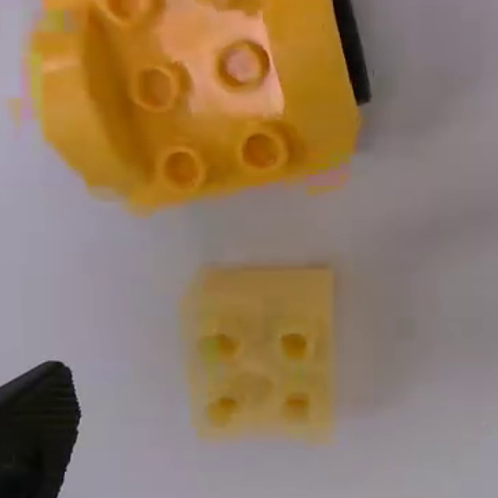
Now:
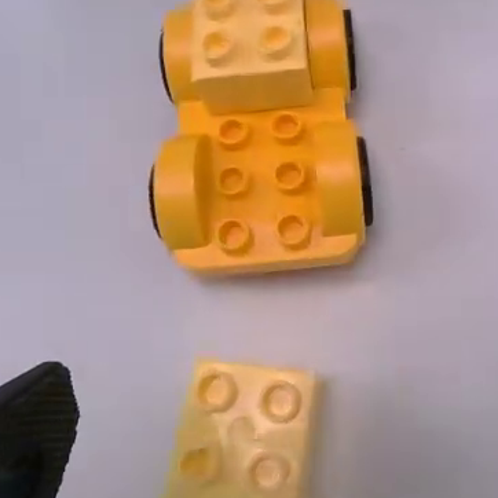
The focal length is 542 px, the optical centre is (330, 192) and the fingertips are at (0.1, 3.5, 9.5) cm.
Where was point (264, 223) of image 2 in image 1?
[222, 144]
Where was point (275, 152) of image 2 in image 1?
[207, 24]
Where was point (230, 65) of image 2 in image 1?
out of view
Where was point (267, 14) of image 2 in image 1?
out of view
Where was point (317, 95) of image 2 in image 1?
out of view
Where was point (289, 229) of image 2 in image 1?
[258, 149]
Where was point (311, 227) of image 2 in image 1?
[287, 141]
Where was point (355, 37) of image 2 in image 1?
out of view
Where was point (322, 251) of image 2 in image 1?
[307, 163]
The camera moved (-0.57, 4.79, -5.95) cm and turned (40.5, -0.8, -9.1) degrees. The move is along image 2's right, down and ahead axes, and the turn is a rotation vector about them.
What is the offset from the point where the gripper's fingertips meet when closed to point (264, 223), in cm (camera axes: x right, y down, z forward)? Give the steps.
Same point in image 1: (222, 144)
Lens distortion: small
Corrected for the turn = (222, 144) rotated by (-40.5, 0.8, 9.1) degrees = (184, 553)
Disparity in y = 553 - 223 = 330 px
Pixels from centre = 553 - 192 = 361 px
Depth = (focal length * move down - pixels from centre * move ahead) / disparity = (542 * 4.79 - 361 * (-5.95)) / 330 = (2596.18 - (-2147.95)) / 330 = 4744.13 / 330 = 14.4 cm
Right of the camera = (x - centre x) * depth / focal length = (264 - 330) * 14.4 / 542 = -1.8 cm
Down from the camera = (y - centre y) * depth / focal length = (223 - 192) * 14.4 / 542 = 0.8 cm
From the fingertips = (right, down, depth) - fingertips = (-1.8, 0.8, 14.4) - (0.1, 3.5, 9.5) = (-1.9, -2.7, 4.9) cm
If I closed now, would that point be between the fingertips? no
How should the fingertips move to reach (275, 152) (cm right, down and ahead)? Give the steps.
Same point in image 1: (207, 24)
Lens distortion: small
Corrected for the turn = (207, 24) rotated by (-40.5, 0.8, 9.1) degrees = (209, 405)
Disparity in y = 405 - 152 = 253 px
Pixels from centre = 405 - 192 = 213 px
Depth = (focal length * move down - pixels from centre * move ahead) / disparity = (542 * 4.79 - 213 * (-5.95)) / 253 = (2596.18 - (-1267.35)) / 253 = 3863.53 / 253 = 15.3 cm
Right of the camera = (x - centre x) * depth / focal length = (275 - 330) * 15.3 / 542 = -1.6 cm
Down from the camera = (y - centre y) * depth / focal length = (152 - 192) * 15.3 / 542 = -1.1 cm
From the fingertips = (right, down, depth) - fingertips = (-1.6, -1.1, 15.3) - (0.1, 3.5, 9.5) = (-1.7, -4.6, 5.8) cm
If I closed now, would that point be between the fingertips? no
